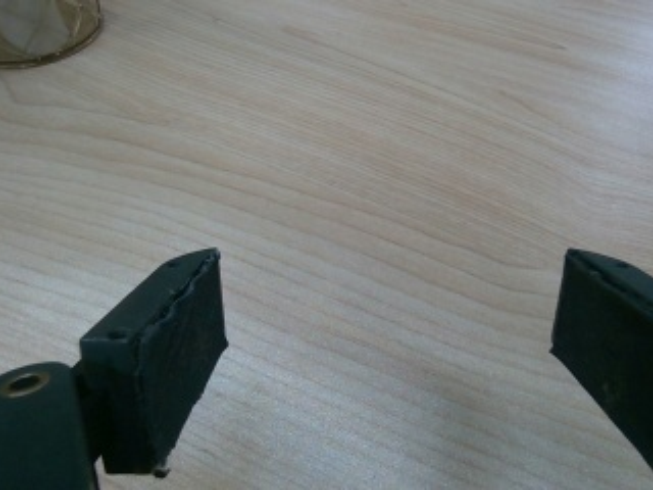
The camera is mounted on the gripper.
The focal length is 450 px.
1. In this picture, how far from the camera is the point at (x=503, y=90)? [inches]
About 8.3 inches.
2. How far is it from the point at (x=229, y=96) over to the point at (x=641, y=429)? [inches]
About 7.4 inches.
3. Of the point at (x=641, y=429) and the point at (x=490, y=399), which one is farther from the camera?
The point at (x=490, y=399).
